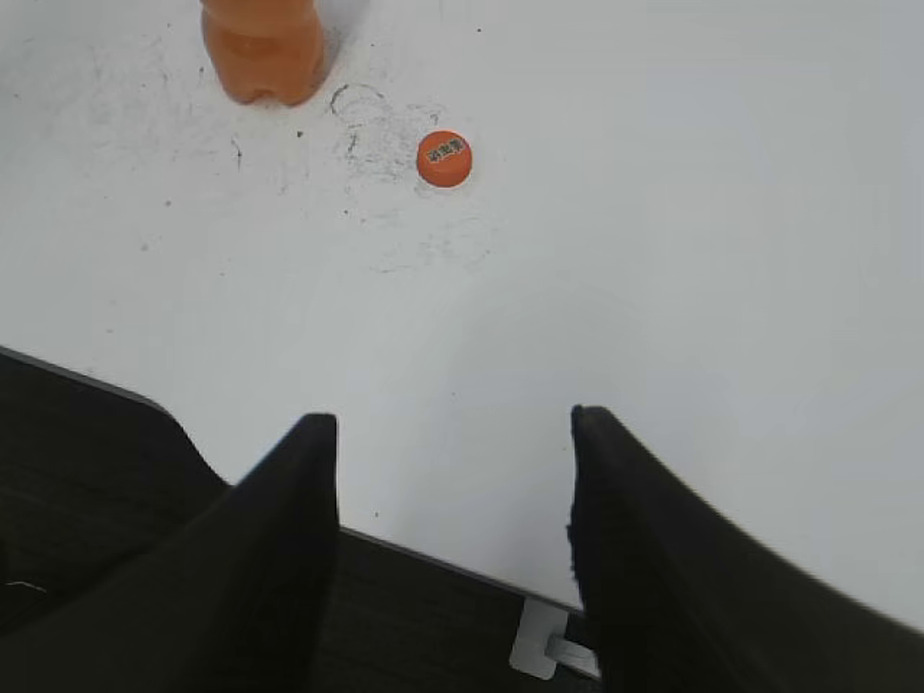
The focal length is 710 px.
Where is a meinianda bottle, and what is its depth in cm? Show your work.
Location: (263, 49)
Opposite edges: (208, 53), (324, 53)
Apparent size = 324 - 208 = 116 px
Physical size ≈ 5.9 cm
Depth = focal length · physical size / apparent size = 710 · 5.9 / 116 = 36.1 cm
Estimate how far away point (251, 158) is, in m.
0.37
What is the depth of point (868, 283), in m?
0.37
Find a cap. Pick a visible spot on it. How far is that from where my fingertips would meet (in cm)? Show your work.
Where the fingertips would meet: at (458, 468), depth ≈ 12.1 cm
Cap: at (445, 158), depth ≈ 36.8 cm
Forward = object depth - fingertip depth = 36.8 - 12.1 = 24.7 cm
Right of the fingertips ≈ -0.9 cm
Down from the fingertips ≈ -11.0 cm
Distance = √(forward² + right² + down²) = √(24.7² + (-0.9)² + (-11.0)²) = 27.1 cm
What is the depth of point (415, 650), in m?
1.04
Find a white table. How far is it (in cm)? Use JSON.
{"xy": [722, 217], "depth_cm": 38.4}
